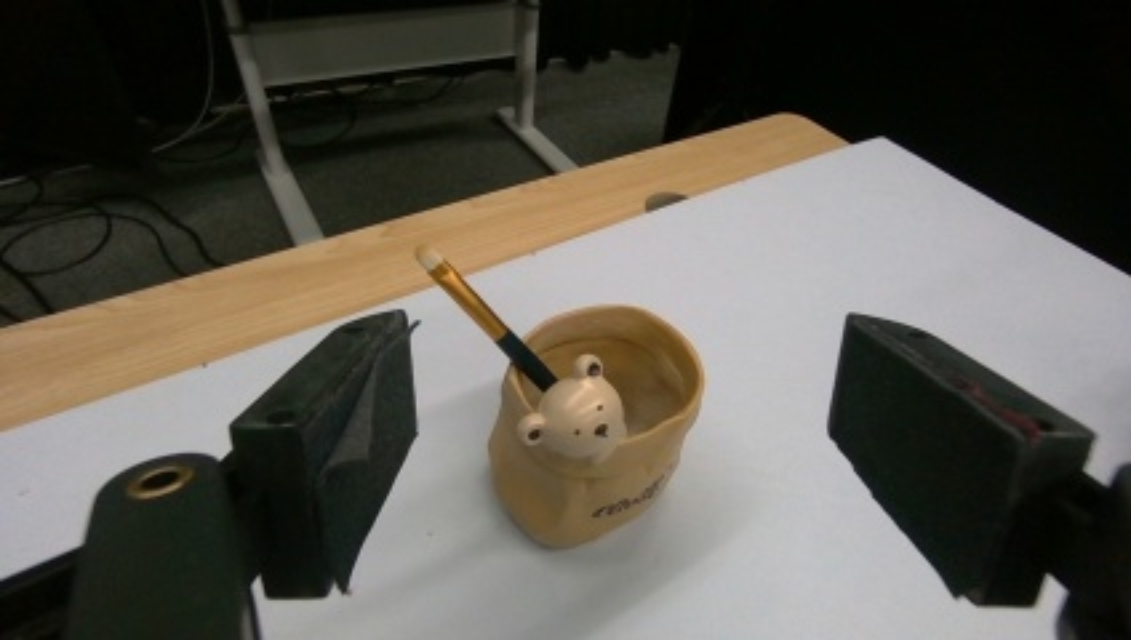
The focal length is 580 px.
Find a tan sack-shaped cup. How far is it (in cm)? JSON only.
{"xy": [574, 492], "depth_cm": 21.7}
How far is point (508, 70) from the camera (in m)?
2.126
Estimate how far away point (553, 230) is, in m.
0.439
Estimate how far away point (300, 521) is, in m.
0.067
